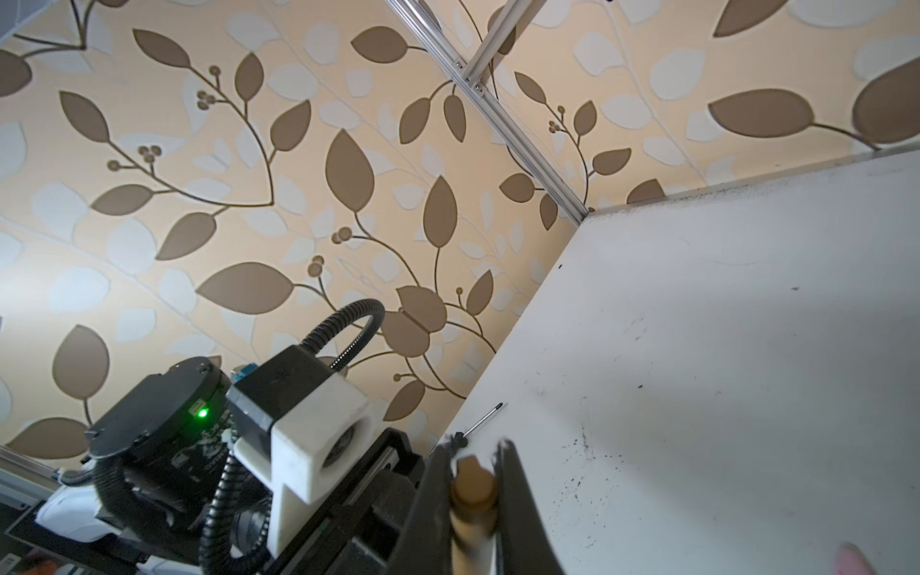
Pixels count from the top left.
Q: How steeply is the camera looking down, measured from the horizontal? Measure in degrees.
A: about 17°
